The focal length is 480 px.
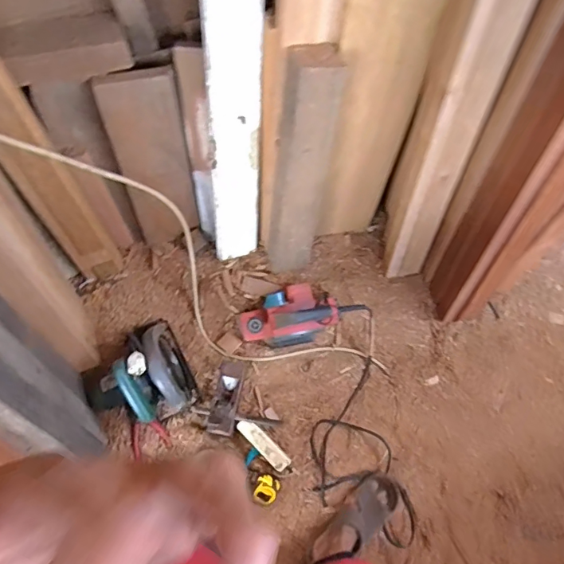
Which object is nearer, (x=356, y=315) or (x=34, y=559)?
(x=34, y=559)

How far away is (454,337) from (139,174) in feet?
3.00

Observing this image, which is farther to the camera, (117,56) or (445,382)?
(445,382)

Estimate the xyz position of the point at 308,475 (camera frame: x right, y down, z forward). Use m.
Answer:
(0.065, 0.473, 1.181)

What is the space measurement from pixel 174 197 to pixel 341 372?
62.8 cm

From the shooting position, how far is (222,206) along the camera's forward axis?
1210 mm

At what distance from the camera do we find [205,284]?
129.3 centimetres

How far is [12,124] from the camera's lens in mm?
951

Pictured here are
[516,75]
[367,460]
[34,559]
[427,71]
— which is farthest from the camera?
[367,460]

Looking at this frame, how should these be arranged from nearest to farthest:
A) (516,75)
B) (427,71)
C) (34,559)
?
(34,559)
(516,75)
(427,71)

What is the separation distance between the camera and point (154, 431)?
1.18 meters

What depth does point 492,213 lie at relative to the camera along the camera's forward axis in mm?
990

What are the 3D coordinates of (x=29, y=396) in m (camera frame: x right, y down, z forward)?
(-0.451, 0.205, 0.863)

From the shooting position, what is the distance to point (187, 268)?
130.7 centimetres

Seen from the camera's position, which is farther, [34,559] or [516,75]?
[516,75]

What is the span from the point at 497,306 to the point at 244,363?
27.48 inches

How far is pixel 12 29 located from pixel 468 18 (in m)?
0.85

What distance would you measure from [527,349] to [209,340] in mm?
847

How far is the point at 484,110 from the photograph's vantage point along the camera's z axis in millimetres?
905

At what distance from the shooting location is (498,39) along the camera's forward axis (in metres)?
0.79

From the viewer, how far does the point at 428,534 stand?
119.7 cm

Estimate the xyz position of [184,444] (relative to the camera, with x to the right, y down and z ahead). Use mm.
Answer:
(-238, 398, 1177)

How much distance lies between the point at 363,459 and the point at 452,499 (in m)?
0.25
